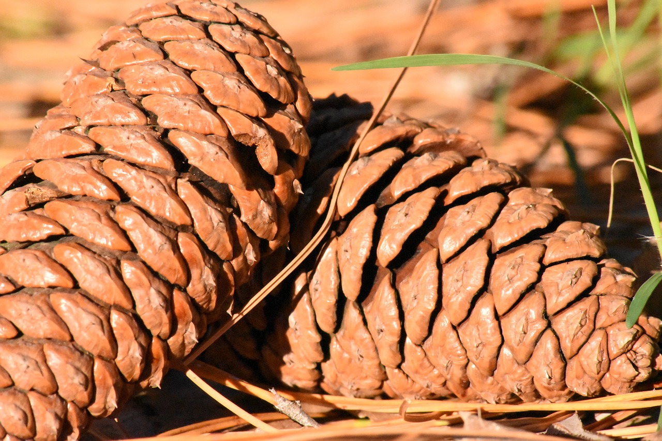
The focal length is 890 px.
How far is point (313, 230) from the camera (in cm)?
22.4
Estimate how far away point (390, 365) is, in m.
0.22
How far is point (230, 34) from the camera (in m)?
0.21
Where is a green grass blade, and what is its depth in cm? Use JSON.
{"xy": [466, 61], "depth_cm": 20.6}
